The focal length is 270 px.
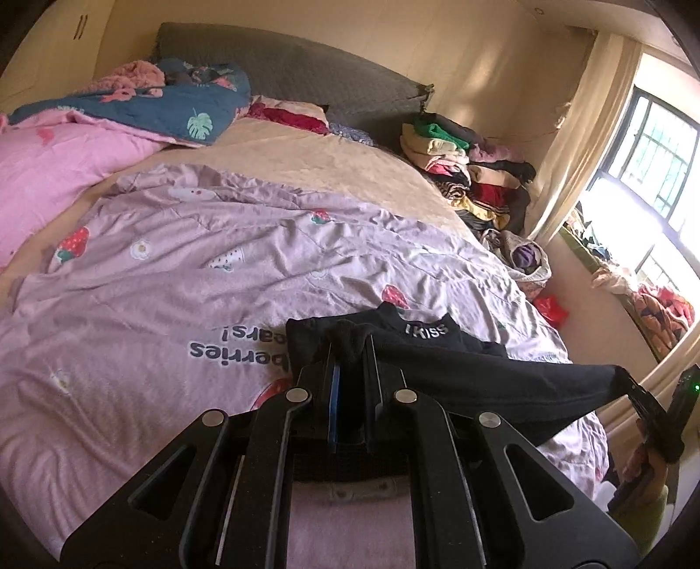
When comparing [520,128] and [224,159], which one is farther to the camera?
[520,128]

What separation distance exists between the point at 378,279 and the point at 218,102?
0.86 metres

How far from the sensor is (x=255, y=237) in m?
0.44

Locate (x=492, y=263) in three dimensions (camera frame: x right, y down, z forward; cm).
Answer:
(47.3, -5.2, 80.4)

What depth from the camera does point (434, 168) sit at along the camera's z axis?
5.048ft

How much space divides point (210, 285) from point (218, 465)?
31.8 cm

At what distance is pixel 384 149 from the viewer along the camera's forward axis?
5.579 ft

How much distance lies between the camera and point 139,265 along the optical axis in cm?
29.2

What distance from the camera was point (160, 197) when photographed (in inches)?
15.79

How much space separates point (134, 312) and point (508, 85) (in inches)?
119.84

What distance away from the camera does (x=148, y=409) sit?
186 mm

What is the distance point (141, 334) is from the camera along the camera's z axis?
0.23 m

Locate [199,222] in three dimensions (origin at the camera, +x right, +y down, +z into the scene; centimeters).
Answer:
(-26.1, -10.0, 41.4)

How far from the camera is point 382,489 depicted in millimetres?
211

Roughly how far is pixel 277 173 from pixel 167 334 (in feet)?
2.03

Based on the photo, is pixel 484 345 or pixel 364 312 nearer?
pixel 364 312
